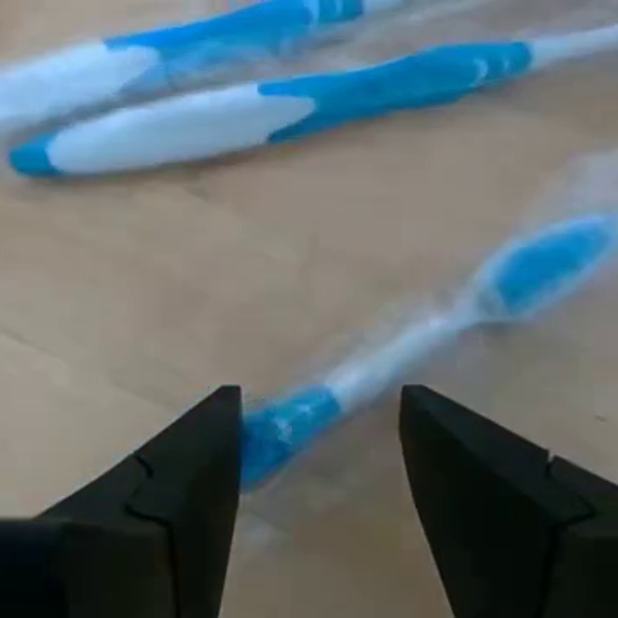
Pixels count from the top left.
In the gripper's own frame, the blue-and-white toothbrush at (71, 79)'s up/down displacement from the approach line is 0.061m up.
The camera is separated from the blue-and-white toothbrush at (71, 79) by 0.129m.
Compared with the jaws, the blue-and-white toothbrush at (71, 79) is off to the left.
